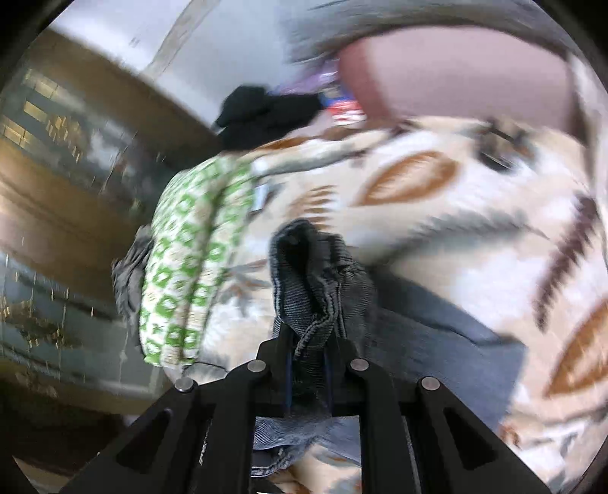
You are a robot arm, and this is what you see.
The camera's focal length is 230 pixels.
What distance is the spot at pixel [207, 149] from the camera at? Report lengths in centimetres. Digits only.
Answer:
108.5
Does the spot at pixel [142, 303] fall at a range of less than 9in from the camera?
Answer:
No.
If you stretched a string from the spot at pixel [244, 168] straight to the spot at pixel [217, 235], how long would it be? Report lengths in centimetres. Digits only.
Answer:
16.2
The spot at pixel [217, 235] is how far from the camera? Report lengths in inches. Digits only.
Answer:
18.6
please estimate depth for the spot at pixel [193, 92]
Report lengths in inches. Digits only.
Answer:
34.1
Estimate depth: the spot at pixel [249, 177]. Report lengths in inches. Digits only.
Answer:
19.6
